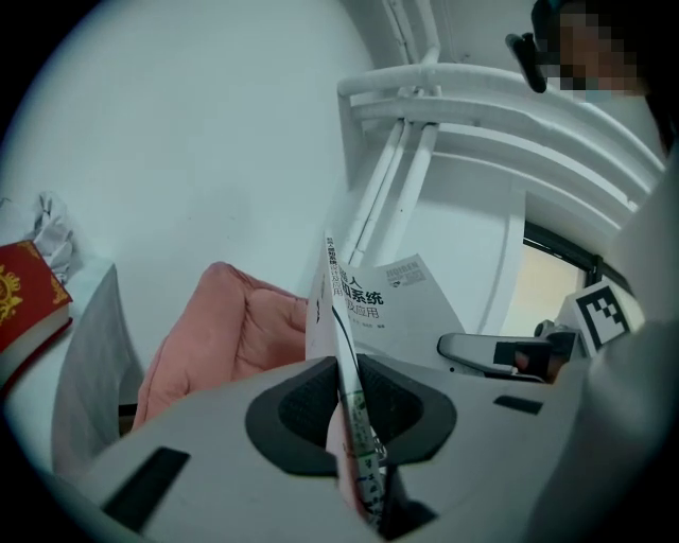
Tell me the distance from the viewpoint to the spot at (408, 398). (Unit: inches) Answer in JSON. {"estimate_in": 2.2}
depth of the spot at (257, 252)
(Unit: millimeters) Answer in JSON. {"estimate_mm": 699}
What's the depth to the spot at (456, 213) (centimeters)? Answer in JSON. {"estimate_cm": 74.8}
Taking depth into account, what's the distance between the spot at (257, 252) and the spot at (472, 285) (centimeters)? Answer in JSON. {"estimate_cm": 105.2}
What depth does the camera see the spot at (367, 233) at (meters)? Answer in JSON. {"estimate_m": 0.735}
